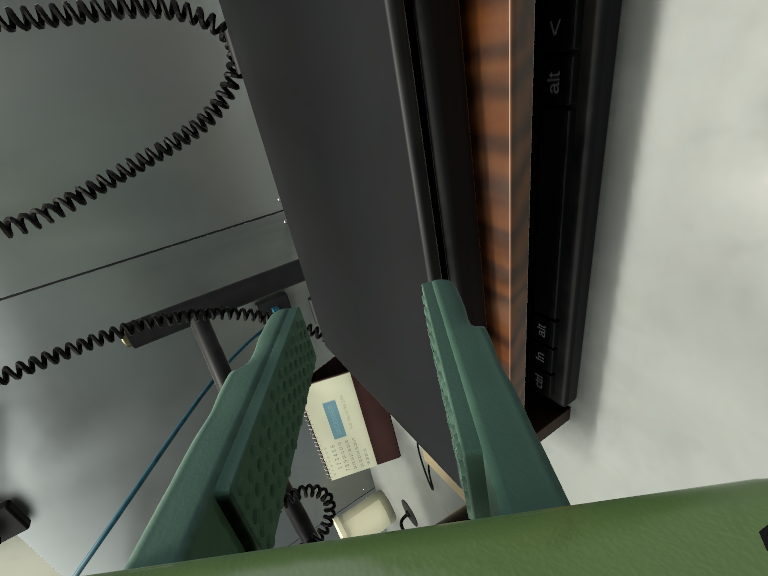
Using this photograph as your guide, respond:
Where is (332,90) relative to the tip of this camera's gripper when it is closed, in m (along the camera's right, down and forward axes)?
(-0.019, -0.105, 0.049)

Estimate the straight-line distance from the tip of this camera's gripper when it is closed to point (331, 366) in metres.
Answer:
0.567

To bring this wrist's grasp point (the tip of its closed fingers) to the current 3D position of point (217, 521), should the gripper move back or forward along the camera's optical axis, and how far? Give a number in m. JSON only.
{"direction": "back", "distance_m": 0.076}

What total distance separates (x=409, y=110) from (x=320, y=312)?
0.266 m

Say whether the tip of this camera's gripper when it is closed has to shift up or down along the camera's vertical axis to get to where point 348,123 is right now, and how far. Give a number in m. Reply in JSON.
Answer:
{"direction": "up", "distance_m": 0.088}

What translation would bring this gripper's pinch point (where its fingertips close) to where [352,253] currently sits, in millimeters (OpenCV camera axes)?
(-14, -29, 110)

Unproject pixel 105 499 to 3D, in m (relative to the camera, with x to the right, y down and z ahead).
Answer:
(-0.492, 0.374, 0.692)

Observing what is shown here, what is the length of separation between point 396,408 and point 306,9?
257 millimetres

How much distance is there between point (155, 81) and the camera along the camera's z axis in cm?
52.7

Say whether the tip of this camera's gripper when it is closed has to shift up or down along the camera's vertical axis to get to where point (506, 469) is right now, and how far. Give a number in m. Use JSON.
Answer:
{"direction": "down", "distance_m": 0.022}

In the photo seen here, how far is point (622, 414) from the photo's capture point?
25.8 cm

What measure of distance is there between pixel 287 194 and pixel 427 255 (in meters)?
0.194

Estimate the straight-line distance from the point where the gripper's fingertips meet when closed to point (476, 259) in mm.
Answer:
74

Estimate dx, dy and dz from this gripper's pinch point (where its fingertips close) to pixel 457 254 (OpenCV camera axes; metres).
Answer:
(0.041, -0.023, 0.041)

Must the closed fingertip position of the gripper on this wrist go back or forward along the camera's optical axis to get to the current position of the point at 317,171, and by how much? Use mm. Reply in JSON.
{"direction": "forward", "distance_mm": 108}

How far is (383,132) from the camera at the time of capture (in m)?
0.170

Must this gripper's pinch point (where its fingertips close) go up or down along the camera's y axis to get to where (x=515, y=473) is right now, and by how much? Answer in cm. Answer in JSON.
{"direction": "down", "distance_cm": 2.2}

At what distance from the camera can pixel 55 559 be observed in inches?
26.86

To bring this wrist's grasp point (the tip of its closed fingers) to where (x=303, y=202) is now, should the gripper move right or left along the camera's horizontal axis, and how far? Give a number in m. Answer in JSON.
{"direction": "left", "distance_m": 0.056}

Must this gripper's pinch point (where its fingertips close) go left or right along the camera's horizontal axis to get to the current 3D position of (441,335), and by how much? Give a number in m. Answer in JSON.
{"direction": "right", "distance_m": 0.021}
